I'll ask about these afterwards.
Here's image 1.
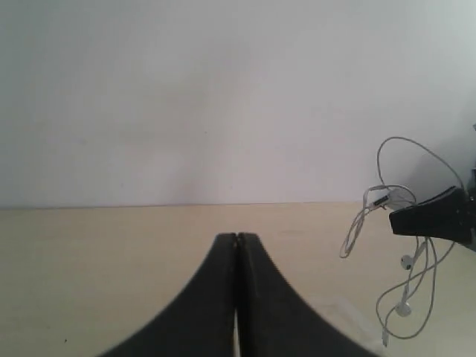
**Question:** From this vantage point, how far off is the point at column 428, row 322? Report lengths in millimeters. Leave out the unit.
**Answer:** 553

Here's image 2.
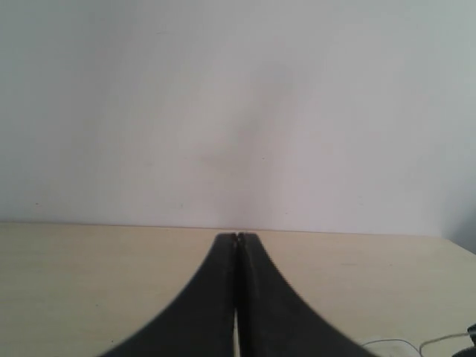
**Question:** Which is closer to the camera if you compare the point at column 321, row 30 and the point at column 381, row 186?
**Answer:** point at column 321, row 30

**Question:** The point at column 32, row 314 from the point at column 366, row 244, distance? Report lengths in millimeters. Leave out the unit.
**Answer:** 704

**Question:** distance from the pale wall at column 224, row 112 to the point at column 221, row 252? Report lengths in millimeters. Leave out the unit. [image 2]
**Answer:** 604

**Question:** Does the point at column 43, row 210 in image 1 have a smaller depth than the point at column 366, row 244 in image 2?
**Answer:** Yes

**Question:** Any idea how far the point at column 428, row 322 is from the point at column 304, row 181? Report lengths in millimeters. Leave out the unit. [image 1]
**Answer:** 448

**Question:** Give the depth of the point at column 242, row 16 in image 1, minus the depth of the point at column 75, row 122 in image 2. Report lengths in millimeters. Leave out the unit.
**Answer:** 93

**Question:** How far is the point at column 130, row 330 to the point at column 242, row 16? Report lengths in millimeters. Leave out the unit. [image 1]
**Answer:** 558

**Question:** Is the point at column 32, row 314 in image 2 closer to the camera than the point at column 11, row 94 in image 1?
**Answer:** Yes

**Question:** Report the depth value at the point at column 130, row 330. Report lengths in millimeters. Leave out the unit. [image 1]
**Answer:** 414

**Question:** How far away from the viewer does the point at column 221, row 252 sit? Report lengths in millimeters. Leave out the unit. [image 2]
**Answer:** 100

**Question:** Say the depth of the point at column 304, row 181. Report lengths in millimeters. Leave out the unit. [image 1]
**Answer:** 943

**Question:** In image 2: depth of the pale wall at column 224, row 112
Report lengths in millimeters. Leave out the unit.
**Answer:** 692

